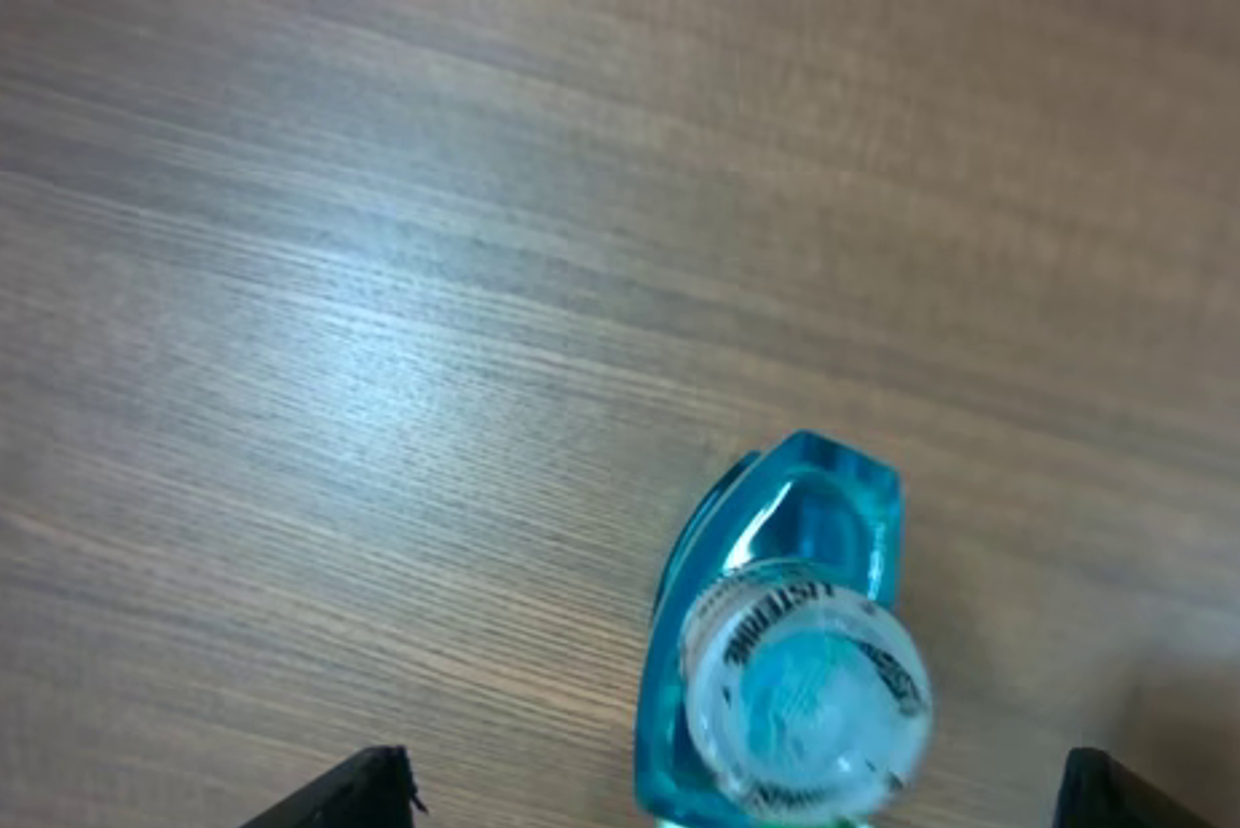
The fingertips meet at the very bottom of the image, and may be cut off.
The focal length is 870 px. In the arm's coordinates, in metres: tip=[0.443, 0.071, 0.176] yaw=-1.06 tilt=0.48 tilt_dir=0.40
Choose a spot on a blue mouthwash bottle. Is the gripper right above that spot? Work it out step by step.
Blue mouthwash bottle: at (783, 695)
Where the gripper would land: (722, 736)
Gap right in the picture ≈ 0.008 m
Gap up in the picture ≈ 0.006 m
Picture right, in the arm's axes = (cos(yaw), sin(yaw)) = (cos(-1.06), sin(-1.06)) = (0.489, -0.872)
Picture up, in the arm's axes = (-sin(yaw), cos(yaw)) = (0.872, 0.489)
Move = gap right × picture right + gap up × picture up = 0.008 × (0.489, -0.872) + 0.006 × (0.872, 0.489) = (0.009, -0.004) m
New position = tip + move = (0.443, 0.071) + (0.009, -0.004) = (0.452, 0.067) m
Length of the move = √(0.009² + (-0.004)²) = 0.010 m
Lined up (within 0.02 m)? 0.010 < 0.02, so yes
